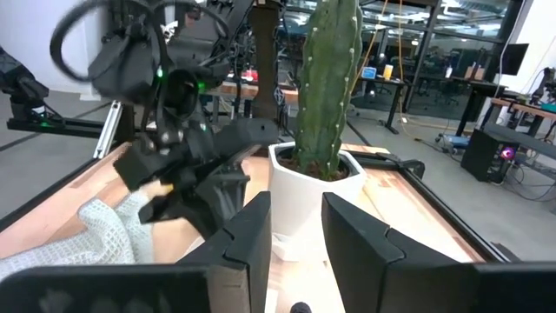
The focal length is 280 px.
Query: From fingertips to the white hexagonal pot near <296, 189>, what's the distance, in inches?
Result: I'd put it at 10.0 in.
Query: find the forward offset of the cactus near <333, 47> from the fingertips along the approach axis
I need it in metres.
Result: 0.252 m or so.
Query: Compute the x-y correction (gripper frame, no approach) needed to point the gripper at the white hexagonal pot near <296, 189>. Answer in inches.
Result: You'd move 0.6 in right and 4.4 in down.
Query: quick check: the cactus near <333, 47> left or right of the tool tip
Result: Right, I think.
